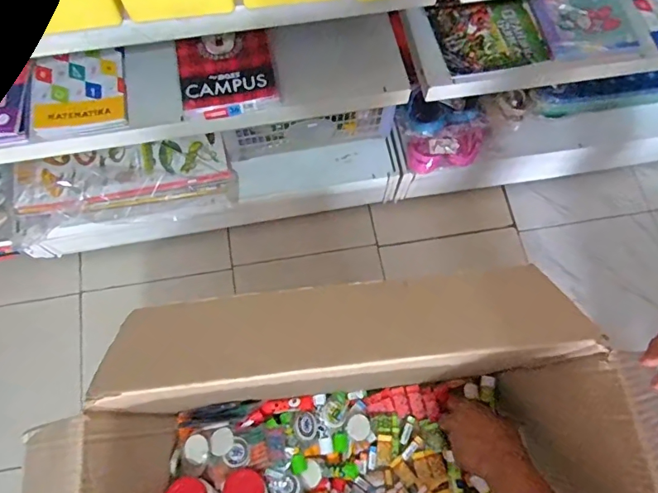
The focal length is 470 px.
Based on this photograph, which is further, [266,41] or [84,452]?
[266,41]

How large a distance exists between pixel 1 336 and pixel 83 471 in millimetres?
1042

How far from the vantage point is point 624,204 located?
136.7 centimetres

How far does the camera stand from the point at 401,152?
1.155 meters

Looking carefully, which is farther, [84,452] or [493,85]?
[493,85]

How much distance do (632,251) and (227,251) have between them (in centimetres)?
112.6

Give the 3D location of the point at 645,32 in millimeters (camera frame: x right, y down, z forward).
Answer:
(654, -443, 971)

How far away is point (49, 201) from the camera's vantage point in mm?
1057

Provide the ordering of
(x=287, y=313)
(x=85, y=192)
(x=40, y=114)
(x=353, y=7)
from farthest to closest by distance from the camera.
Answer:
(x=85, y=192) → (x=40, y=114) → (x=353, y=7) → (x=287, y=313)

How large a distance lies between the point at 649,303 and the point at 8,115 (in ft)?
5.095

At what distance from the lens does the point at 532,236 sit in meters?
1.320

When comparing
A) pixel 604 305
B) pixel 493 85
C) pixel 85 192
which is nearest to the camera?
pixel 493 85

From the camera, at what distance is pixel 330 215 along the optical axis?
4.239ft

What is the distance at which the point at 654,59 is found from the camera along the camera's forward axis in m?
0.951

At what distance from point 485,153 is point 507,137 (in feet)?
0.208

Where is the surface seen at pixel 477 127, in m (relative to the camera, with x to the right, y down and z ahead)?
(0.341, -0.272, 1.074)

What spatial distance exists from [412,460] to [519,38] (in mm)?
831

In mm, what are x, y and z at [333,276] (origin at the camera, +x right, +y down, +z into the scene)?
(14, 84, 1301)

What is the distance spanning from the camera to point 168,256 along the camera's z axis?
1.248 meters

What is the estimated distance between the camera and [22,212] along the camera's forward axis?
105.6cm

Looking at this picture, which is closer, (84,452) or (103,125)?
(84,452)

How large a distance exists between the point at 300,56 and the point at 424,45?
0.255 meters

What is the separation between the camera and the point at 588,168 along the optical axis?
4.291ft
